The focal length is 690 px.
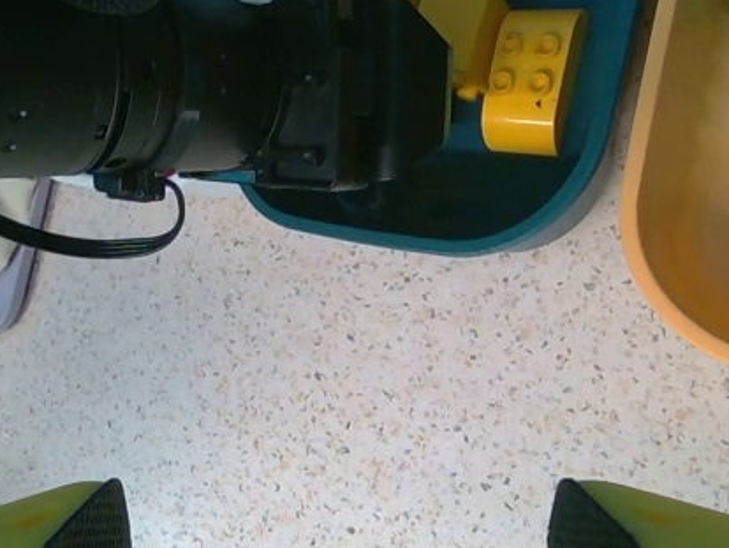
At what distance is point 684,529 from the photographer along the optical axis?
76mm

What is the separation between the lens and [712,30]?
0.850 ft

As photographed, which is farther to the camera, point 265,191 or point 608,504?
point 265,191

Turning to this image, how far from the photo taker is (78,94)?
6.14 inches

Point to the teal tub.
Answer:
(537, 207)

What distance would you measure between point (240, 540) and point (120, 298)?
0.166 m

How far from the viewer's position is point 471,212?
0.313m

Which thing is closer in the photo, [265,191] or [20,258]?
[265,191]

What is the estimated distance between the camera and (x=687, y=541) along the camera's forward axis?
0.240ft

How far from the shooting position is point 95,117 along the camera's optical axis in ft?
0.531

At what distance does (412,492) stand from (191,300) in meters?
0.169

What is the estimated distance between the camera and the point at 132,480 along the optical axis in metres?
0.401

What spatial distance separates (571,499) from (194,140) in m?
0.142

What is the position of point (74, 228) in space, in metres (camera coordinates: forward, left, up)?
(0.458, 0.197, 0.031)

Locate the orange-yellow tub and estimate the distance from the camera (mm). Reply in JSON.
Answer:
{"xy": [678, 254], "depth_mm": 254}

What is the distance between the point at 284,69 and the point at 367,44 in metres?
0.030

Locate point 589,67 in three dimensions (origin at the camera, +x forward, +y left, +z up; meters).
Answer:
(0.294, -0.095, 0.087)

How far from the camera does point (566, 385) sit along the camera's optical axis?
0.287 m

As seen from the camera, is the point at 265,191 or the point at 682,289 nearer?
the point at 682,289
